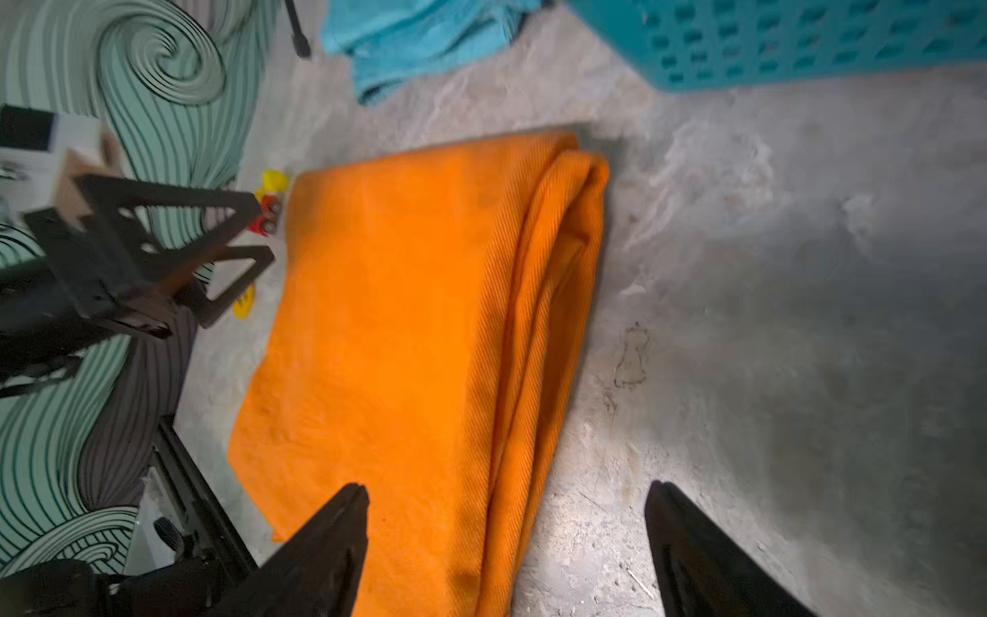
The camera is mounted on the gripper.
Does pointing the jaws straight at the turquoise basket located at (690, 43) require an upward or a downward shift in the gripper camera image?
up
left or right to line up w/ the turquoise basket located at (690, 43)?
right
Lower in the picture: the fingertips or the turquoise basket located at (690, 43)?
the fingertips
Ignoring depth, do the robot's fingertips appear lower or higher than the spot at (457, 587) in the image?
higher
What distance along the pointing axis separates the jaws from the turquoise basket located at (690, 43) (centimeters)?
9.1
